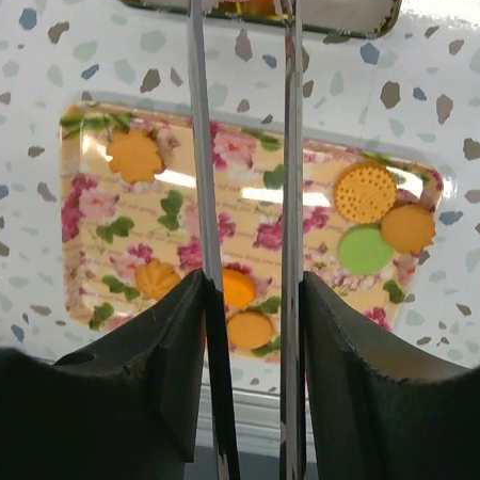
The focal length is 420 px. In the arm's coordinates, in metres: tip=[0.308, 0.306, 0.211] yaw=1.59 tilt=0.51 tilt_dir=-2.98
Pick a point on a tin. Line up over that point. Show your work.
Tin: at (356, 13)
Going straight down, the gripper lands at: (277, 164)
Offset right in the picture ≈ 0.050 m
Offset up in the picture ≈ 0.103 m
Picture right, in the arm's axes = (cos(yaw), sin(yaw)) = (cos(1.59), sin(1.59)) = (-0.019, 1.000)
Picture up, in the arm's axes = (-sin(yaw), cos(yaw)) = (-1.000, -0.019)
Move = offset right × picture right + offset up × picture up = 0.050 × (-0.019, 1.000) + 0.103 × (-1.000, -0.019) = (-0.104, 0.048) m
New position = tip + move = (0.308, 0.306) + (-0.104, 0.048) = (0.204, 0.354) m
Length of the move = √((-0.104)² + 0.048²) = 0.115 m
Already lined up (within 0.02 m)? 0.115 ≥ 0.02, so no
